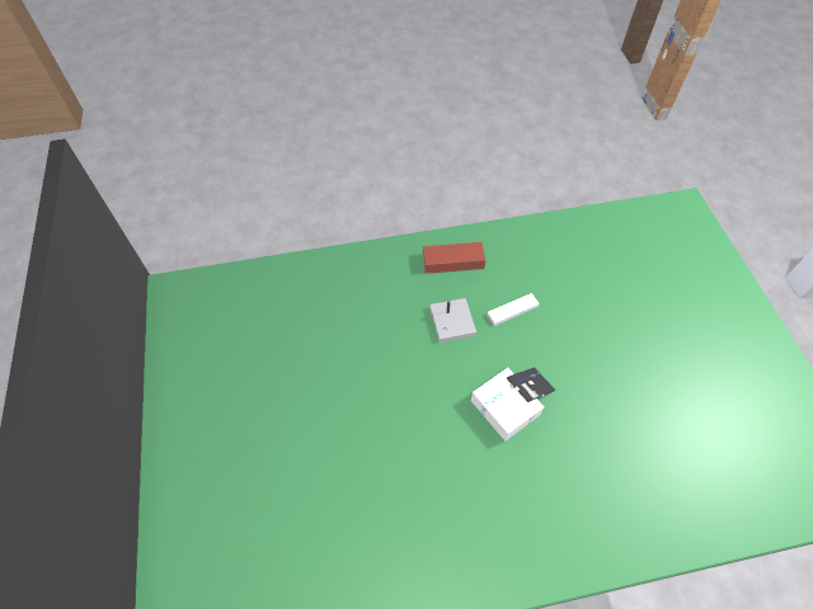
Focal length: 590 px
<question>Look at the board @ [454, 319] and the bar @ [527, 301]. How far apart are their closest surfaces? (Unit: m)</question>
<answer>0.03 m</answer>
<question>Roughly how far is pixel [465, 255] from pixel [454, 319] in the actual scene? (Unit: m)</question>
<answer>0.13 m</answer>
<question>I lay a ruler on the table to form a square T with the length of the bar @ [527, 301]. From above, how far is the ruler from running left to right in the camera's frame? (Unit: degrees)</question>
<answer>64°</answer>
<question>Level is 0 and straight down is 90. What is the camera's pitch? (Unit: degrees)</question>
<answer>57°</answer>
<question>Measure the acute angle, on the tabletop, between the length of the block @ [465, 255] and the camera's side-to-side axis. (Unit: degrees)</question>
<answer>6°</answer>
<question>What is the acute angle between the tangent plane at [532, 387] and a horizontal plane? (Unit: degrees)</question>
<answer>35°</answer>
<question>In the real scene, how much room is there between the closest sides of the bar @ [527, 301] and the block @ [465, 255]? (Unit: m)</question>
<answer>0.09 m</answer>
